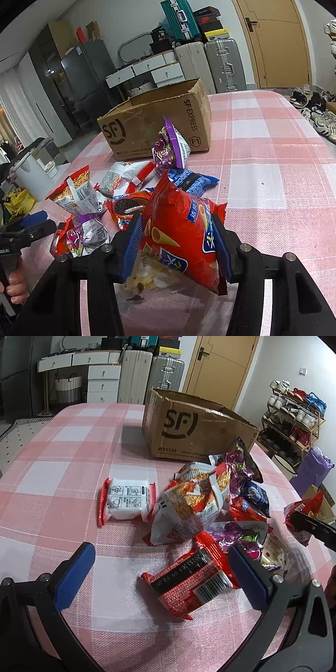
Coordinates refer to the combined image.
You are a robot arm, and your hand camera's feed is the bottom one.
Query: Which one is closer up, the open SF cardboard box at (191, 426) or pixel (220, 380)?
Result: The open SF cardboard box at (191, 426).
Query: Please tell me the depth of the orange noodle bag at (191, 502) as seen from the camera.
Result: About 13.1 centimeters.
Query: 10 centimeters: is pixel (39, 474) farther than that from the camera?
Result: Yes.
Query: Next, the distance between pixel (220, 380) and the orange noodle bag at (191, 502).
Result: About 329.0 centimeters.
